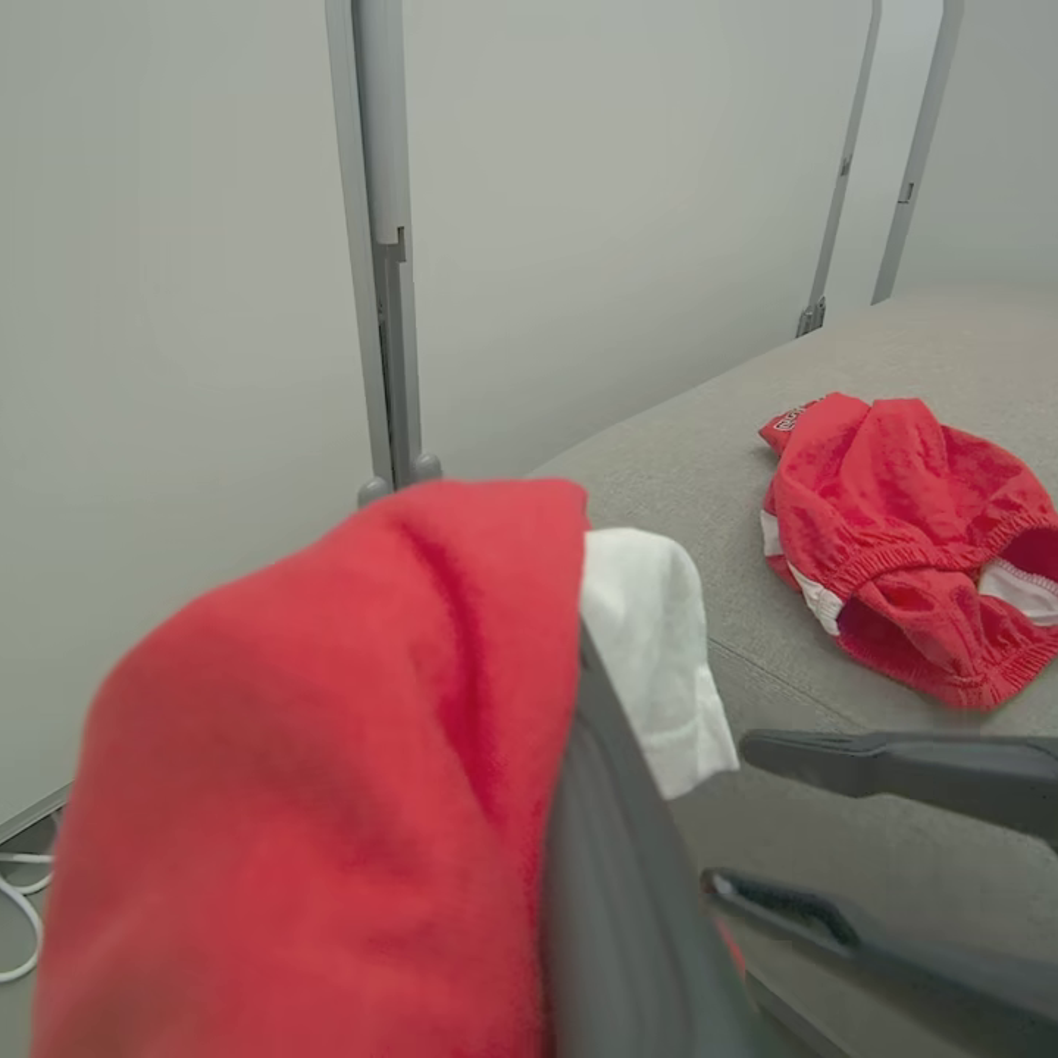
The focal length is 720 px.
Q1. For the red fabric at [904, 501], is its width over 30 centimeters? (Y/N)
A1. N.

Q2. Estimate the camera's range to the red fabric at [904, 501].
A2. 44.5 centimeters.

